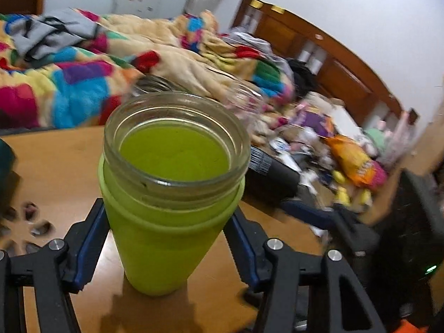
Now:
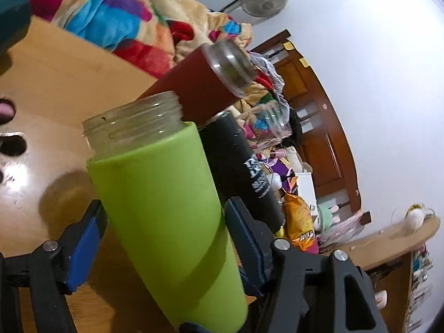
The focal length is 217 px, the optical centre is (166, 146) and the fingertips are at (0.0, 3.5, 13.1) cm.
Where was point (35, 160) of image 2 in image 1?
[61, 231]
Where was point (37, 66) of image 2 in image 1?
[39, 170]
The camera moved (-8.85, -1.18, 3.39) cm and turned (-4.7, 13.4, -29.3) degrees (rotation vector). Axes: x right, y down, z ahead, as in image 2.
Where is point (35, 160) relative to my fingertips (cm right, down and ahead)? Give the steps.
Same point in image 1: (61, 231)
Lens distortion: too large to triangulate
Estimated depth ~ 13.7 cm
Right of the camera ~ -9.5 cm
Down from the camera ~ 1.0 cm
From the fingertips = (right, down, depth) - fingertips = (-9.5, 1.0, 13.7) - (0.0, 3.5, 13.1) = (-9.5, -2.5, 0.6) cm
Would the fingertips close on that exact spot? no
